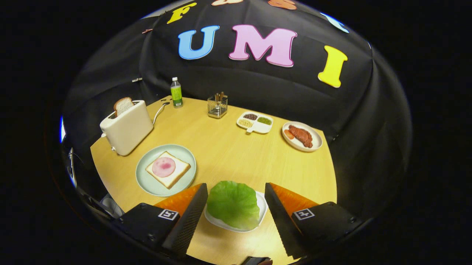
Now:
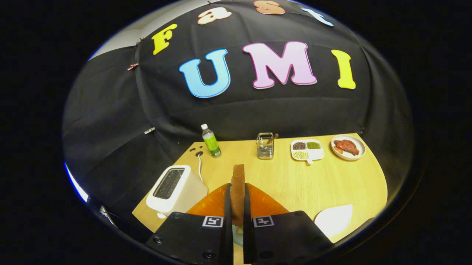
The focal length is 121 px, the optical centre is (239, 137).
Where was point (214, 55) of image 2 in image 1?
[208, 28]
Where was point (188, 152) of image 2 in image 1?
[158, 101]
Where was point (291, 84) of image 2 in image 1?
[265, 62]
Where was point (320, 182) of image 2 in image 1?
[247, 152]
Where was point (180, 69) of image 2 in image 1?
[179, 36]
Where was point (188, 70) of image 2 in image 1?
[184, 37]
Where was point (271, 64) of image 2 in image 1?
[251, 42]
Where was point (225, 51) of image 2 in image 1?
[217, 27]
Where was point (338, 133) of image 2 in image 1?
[304, 122]
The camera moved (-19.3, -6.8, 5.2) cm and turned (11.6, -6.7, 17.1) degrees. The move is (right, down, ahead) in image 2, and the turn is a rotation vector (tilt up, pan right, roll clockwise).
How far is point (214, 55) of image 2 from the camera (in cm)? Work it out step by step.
In image 1: (208, 28)
Lens distortion: too large to triangulate
Depth by eye ≈ 51.0 cm
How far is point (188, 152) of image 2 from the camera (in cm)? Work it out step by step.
In image 1: (158, 101)
Lens distortion: too large to triangulate
Depth by eye ≈ 75.2 cm
